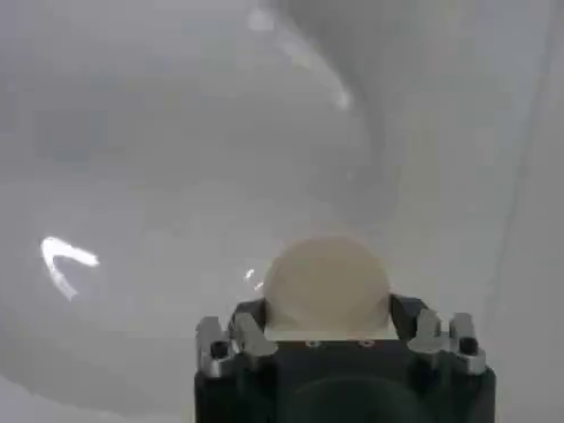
Q: Which of these is closer to the viewer: the spot at (447,253) or the spot at (48,160)?
[A] the spot at (48,160)
[B] the spot at (447,253)
A: A
Q: Which of these is closer to the viewer: the spot at (183,395) or the spot at (103,116)?
[A] the spot at (183,395)
[B] the spot at (103,116)
A: B
Q: Where along the depth axis is the spot at (56,317), counting from the camera?
[A] 28 centimetres
[B] 6 centimetres
[C] 13 centimetres
[D] 3 centimetres
A: A
Q: Length of the straight line joining the spot at (56,317) and the spot at (183,395)?
[A] 16 centimetres
[B] 23 centimetres
[C] 11 centimetres
A: C
Q: Distance, the spot at (241,52) to the spot at (0,398)?
[A] 66 centimetres
[B] 144 centimetres
[C] 314 centimetres
[D] 30 centimetres
A: D
Q: Depth to the spot at (0,398), please.
[A] 15 centimetres
[B] 7 centimetres
[C] 55 centimetres
[D] 28 centimetres
A: D
